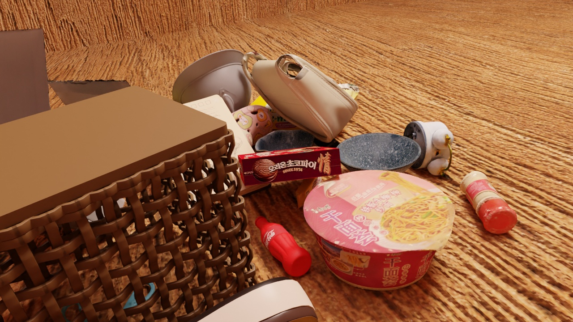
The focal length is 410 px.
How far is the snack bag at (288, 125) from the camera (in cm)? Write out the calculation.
Edges: (250, 104), (359, 92)
Actual size ≈ 25.3 cm
Size in pixels = √((359 − 250)² + (104 − 92)²) = 110 px
Depth = focal length × actual size ÷ size in pixels = 410 × 25.3 ÷ 110 = 94.3 cm
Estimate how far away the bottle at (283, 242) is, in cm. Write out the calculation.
Edges: (255, 219), (307, 272)
Actual size ≈ 9.8 cm
Size in pixels = √((307 − 255)² + (272 − 219)²) = 74 px
Depth = focal length × actual size ÷ size in pixels = 410 × 9.8 ÷ 74 = 54.3 cm
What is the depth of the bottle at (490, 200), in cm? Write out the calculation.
Edges: (464, 176), (508, 231)
Actual size ≈ 9.9 cm
Size in pixels = √((508 − 464)² + (231 − 176)²) = 70 px
Depth = focal length × actual size ÷ size in pixels = 410 × 9.9 ÷ 70 = 58.0 cm
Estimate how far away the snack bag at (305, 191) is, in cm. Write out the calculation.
Edges: (320, 177), (298, 207)
Actual size ≈ 6.2 cm
Size in pixels = √((320 − 298)² + (207 − 177)²) = 37 px
Depth = focal length × actual size ÷ size in pixels = 410 × 6.2 ÷ 37 = 68.7 cm
